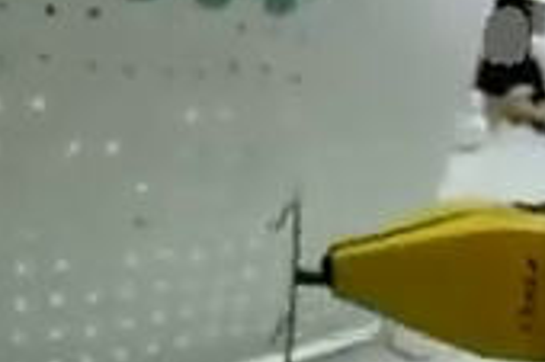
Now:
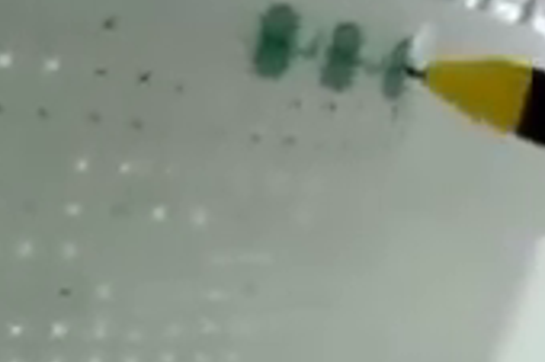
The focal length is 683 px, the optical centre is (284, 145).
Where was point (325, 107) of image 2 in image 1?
[237, 30]
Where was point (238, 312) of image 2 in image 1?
[159, 244]
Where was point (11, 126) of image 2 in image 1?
out of view
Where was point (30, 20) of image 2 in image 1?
out of view
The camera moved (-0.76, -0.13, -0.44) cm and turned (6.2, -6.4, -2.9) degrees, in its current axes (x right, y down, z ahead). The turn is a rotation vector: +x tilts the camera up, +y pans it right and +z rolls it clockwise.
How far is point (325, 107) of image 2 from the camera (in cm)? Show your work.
Match in image 1: (237, 30)
Lens distortion: small
Corrected for the turn = (237, 30) rotated by (-6.2, 6.4, 2.9) degrees = (317, 105)
Shift in x = 317 - 325 = -8 px, too small to triangulate
Depth ≈ 43.4 cm
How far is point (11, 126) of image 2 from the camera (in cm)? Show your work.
Match in image 1: out of view, so can't triangulate
Depth ≈ 33.2 cm
